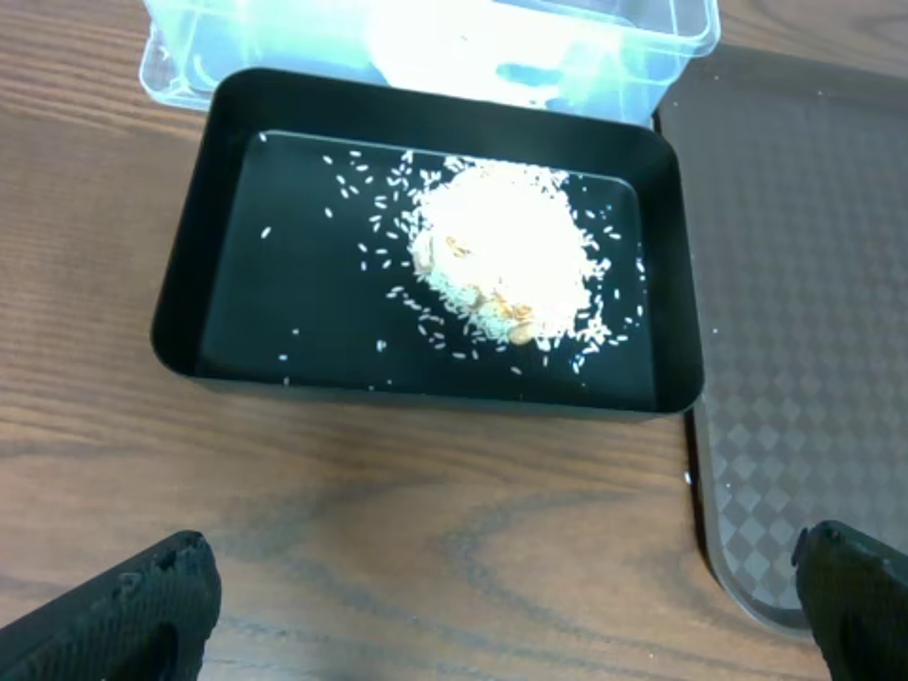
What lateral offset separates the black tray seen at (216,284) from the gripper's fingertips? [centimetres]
Roughly 15.2 centimetres to the left for the black tray seen at (216,284).

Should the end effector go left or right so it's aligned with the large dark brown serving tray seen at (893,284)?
My answer: right.

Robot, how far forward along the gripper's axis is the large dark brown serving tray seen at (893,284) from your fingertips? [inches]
12.8 inches forward.

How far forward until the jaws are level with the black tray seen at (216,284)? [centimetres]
The black tray seen at (216,284): 23.6 centimetres.

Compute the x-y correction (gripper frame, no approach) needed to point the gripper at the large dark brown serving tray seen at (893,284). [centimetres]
The alignment correction needed for the large dark brown serving tray seen at (893,284) in gripper coordinates is 27.0 centimetres to the right and 7.7 centimetres down.

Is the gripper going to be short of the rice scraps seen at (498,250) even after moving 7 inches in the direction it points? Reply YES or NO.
YES

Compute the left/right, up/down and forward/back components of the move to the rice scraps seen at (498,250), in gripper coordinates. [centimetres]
Measured from the fingertips in the gripper frame, the rice scraps seen at (498,250) lies 0.2 centimetres to the left, 4.1 centimetres down and 28.2 centimetres forward.

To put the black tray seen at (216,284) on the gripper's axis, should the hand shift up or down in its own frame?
In the end effector's frame, pointing straight at the black tray seen at (216,284) requires the gripper to move down.

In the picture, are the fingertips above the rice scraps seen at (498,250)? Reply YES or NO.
NO.

